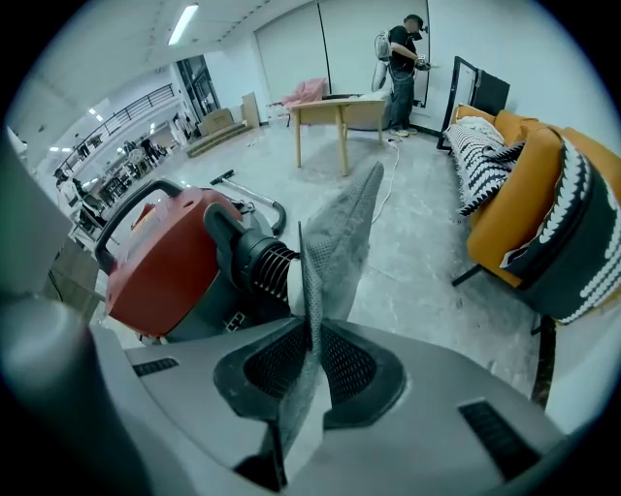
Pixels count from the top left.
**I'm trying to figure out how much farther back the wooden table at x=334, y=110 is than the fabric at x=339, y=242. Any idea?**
0.521 meters

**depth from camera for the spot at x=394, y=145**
1.199 meters

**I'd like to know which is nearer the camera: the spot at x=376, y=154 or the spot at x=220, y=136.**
the spot at x=376, y=154

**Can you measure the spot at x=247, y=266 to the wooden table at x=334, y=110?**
0.937 meters

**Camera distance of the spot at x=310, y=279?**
0.100 meters

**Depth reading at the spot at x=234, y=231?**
0.124 meters

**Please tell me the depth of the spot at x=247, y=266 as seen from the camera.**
0.117 meters

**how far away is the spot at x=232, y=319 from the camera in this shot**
0.142 meters

